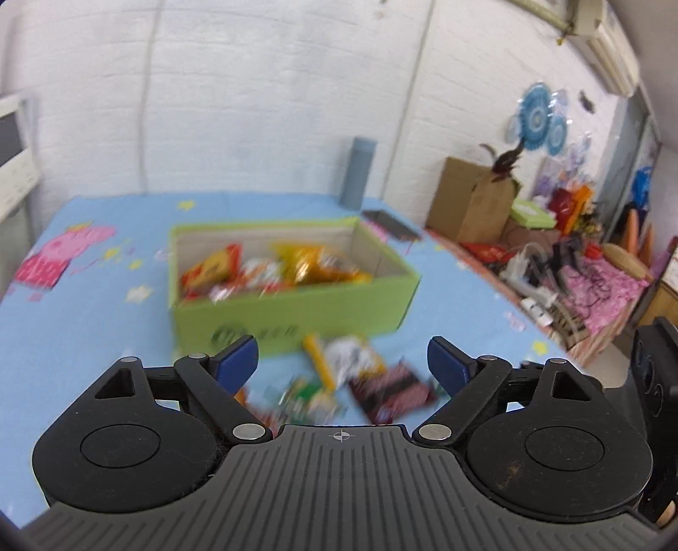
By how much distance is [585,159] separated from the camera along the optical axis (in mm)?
1436

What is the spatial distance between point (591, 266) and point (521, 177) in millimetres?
617

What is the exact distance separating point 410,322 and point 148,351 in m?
0.353

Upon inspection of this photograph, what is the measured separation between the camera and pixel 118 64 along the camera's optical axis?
1.430 feet

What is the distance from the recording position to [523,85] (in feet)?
3.089

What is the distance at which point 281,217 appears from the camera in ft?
2.191

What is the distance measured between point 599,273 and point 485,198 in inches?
35.96

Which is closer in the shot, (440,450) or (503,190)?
(440,450)

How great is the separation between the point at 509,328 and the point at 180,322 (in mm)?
498

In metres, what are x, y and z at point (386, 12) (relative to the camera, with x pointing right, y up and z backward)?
(0.105, 0.660, -0.622)

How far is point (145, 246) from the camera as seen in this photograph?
0.460 metres

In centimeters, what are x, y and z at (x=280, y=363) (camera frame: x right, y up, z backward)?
(-7.3, -10.8, -33.5)

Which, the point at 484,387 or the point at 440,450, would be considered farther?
the point at 484,387

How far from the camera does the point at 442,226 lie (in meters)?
1.026

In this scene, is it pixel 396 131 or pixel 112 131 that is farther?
pixel 396 131

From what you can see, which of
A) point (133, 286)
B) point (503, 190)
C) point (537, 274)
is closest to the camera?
point (133, 286)

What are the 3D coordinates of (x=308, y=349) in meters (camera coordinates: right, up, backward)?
(-0.043, -0.096, -0.353)

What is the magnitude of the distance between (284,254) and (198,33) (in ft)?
1.806

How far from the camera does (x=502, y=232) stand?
1.064m

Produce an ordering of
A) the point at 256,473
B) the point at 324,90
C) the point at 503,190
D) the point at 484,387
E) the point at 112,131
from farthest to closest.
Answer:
the point at 503,190 → the point at 324,90 → the point at 112,131 → the point at 484,387 → the point at 256,473

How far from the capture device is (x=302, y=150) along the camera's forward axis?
0.761m

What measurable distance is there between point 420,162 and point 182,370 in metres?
0.972

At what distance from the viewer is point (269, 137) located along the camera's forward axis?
0.704m
